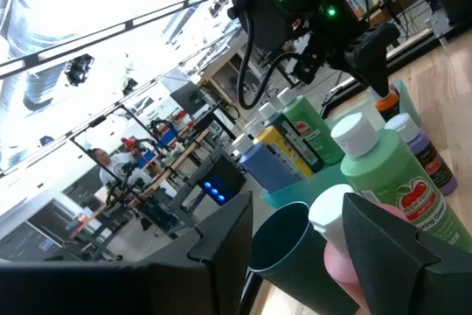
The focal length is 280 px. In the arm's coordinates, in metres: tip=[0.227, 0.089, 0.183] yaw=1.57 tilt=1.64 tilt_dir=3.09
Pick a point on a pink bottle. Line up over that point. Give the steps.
Pink bottle: at (324, 214)
Where the gripper would land: below the image
Offset right in the image ~ 0.001 m
Offset up in the image ~ 0.019 m
Image right, in the arm's axes = (cos(yaw), sin(yaw)) = (cos(1.57), sin(1.57)) = (0.001, 1.000)
Image up, in the arm's axes = (-sin(yaw), cos(yaw)) = (-1.000, 0.001)
Move = offset right * image right + offset up * image up = 0.001 * (0.001, 1.000) + 0.019 * (-1.000, 0.001) = (-0.019, 0.001) m
New position = tip + move = (0.227, 0.089) + (-0.019, 0.001) = (0.208, 0.090) m
Length of the move = sqrt((-0.019)**2 + 0.001**2) = 0.019 m
Lined up before the move (within 0.02 m)? 0.019 < 0.02, so yes
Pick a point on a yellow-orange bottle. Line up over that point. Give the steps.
Yellow-orange bottle: at (267, 136)
Where the gripper would land: below the image
Offset right in the image ~ -0.047 m
Offset up in the image ~ 0.373 m
Image right, in the arm's axes = (cos(yaw), sin(yaw)) = (cos(1.57), sin(1.57)) = (0.001, 1.000)
Image up, in the arm's axes = (-sin(yaw), cos(yaw)) = (-1.000, 0.001)
Move = offset right * image right + offset up * image up = -0.047 * (0.001, 1.000) + 0.373 * (-1.000, 0.001) = (-0.373, -0.047) m
New position = tip + move = (0.227, 0.089) + (-0.373, -0.047) = (-0.146, 0.042) m
Length of the move = sqrt((-0.373)**2 + (-0.047)**2) = 0.376 m
Lined up before the move (within 0.02 m)? 0.376 >= 0.02, so no
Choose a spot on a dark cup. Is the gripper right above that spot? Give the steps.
Dark cup: at (281, 266)
Where the gripper would land: below the image
Offset right in the image ~ -0.067 m
Offset up in the image ~ 0.101 m
Image right, in the arm's axes = (cos(yaw), sin(yaw)) = (cos(1.57), sin(1.57)) = (0.001, 1.000)
Image up, in the arm's axes = (-sin(yaw), cos(yaw)) = (-1.000, 0.001)
Move = offset right * image right + offset up * image up = -0.067 * (0.001, 1.000) + 0.101 * (-1.000, 0.001) = (-0.101, -0.067) m
New position = tip + move = (0.227, 0.089) + (-0.101, -0.067) = (0.126, 0.022) m
Length of the move = sqrt((-0.101)**2 + (-0.067)**2) = 0.121 m
Lined up (within 0.02 m)? 0.121 >= 0.02, so no
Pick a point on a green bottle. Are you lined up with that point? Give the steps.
Green bottle: at (299, 112)
Where the gripper would land: below the image
Offset right in the image ~ 0.020 m
Offset up in the image ~ 0.402 m
Image right, in the arm's axes = (cos(yaw), sin(yaw)) = (cos(1.57), sin(1.57)) = (0.001, 1.000)
Image up, in the arm's axes = (-sin(yaw), cos(yaw)) = (-1.000, 0.001)
Move = offset right * image right + offset up * image up = 0.020 * (0.001, 1.000) + 0.402 * (-1.000, 0.001) = (-0.402, 0.020) m
New position = tip + move = (0.227, 0.089) + (-0.402, 0.020) = (-0.175, 0.109) m
Length of the move = sqrt((-0.402)**2 + 0.020**2) = 0.402 m
Lined up (within 0.02 m)? 0.402 >= 0.02, so no
